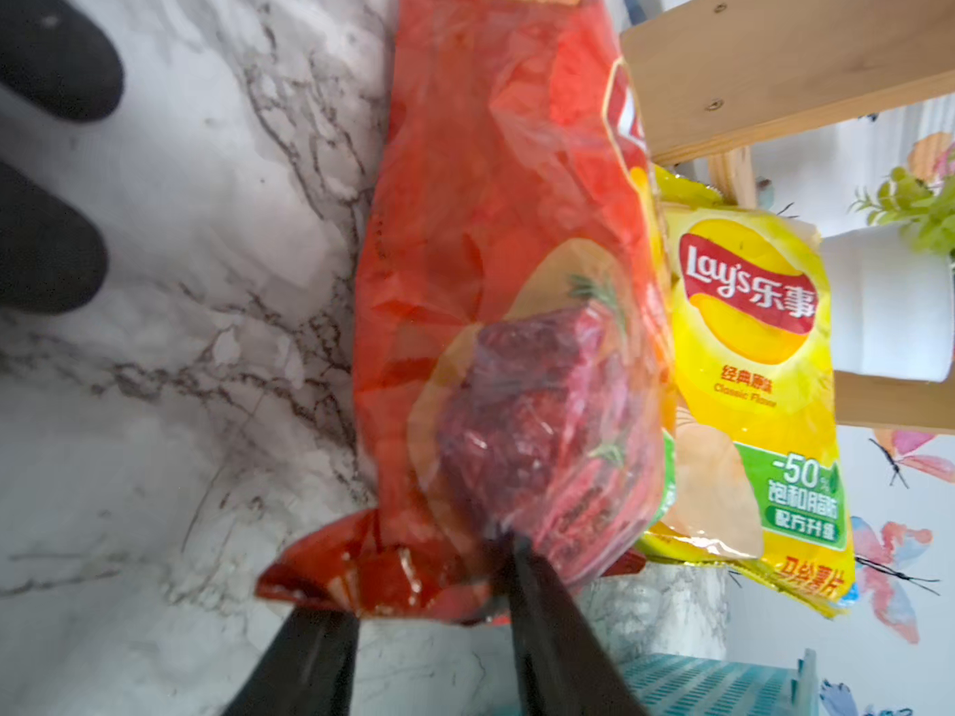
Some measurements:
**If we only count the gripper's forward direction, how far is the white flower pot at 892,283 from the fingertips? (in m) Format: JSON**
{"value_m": 0.255}

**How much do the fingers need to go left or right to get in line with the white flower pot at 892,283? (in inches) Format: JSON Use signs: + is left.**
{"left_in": -13.6}

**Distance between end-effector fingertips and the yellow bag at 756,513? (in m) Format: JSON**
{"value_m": 0.177}

